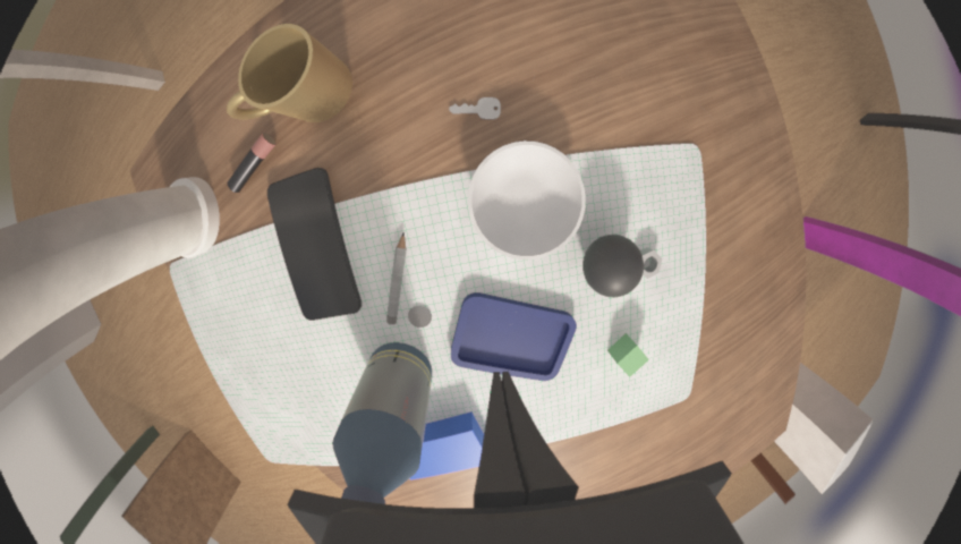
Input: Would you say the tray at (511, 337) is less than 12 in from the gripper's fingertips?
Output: yes
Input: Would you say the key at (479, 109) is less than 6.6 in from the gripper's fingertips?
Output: no
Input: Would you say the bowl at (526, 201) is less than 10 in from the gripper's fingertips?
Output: yes
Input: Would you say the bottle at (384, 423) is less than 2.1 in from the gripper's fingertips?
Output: no
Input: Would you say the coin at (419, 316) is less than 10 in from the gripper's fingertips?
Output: yes
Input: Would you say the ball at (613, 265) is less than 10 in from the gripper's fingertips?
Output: yes
